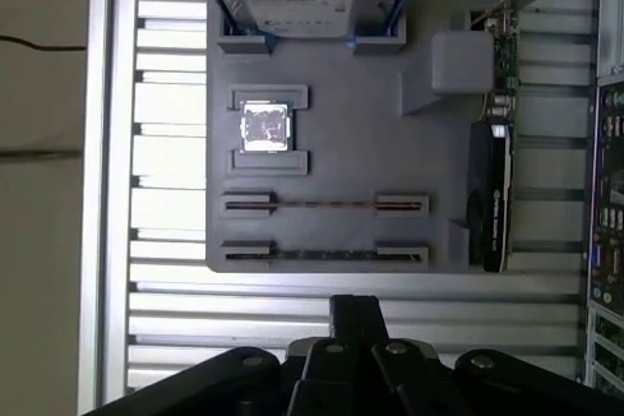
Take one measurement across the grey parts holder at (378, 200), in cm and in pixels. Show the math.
Real size ~ 16.3 cm
Edges: (352, 47), (352, 271)
Apparent size = 271 - 47 = 224 px
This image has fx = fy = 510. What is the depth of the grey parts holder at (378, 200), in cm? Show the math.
Depth = focal length * real size / apparent size = 510 * 16.3 / 224 = 37.1 cm
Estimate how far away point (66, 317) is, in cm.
116.8
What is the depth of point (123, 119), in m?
0.375
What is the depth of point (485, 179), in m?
0.303
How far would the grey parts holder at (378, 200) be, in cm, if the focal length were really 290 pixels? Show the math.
Depth = focal length * real size / apparent size = 290 * 16.3 / 224 = 21.1 cm
